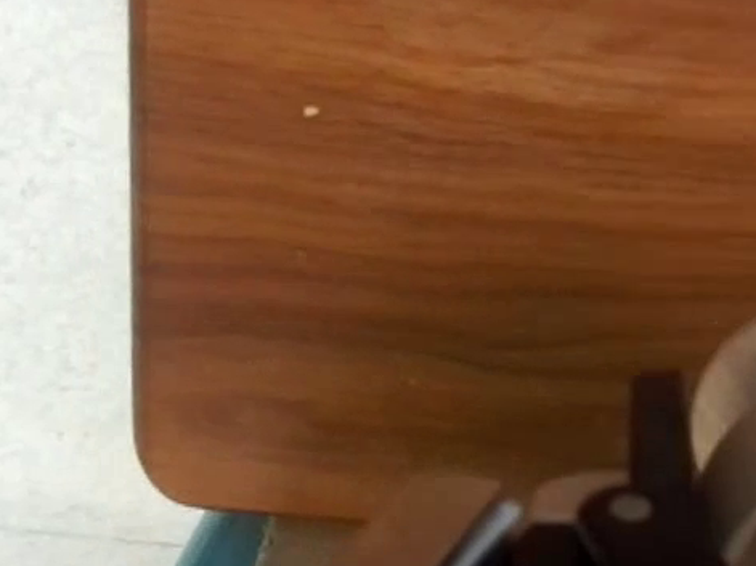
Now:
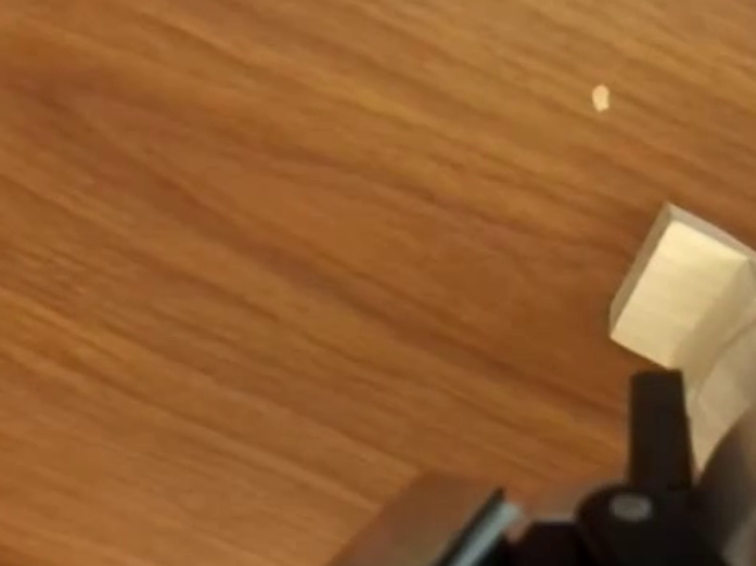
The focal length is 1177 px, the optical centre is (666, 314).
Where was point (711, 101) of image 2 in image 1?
out of view
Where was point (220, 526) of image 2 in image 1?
out of view
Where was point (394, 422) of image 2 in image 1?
out of view
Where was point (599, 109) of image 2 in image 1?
out of view
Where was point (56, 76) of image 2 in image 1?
out of view
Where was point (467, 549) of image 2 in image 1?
on the gripper
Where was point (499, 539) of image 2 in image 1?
on the gripper
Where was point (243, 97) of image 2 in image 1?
out of view
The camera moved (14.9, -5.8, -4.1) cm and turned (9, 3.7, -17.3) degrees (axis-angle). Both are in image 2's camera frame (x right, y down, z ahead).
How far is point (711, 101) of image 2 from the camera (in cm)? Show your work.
Match in image 1: out of view, so can't triangulate
Depth by eye ≈ 27.5 cm
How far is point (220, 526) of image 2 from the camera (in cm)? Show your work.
Match in image 1: out of view, so can't triangulate
Depth by eye ≈ 28.8 cm
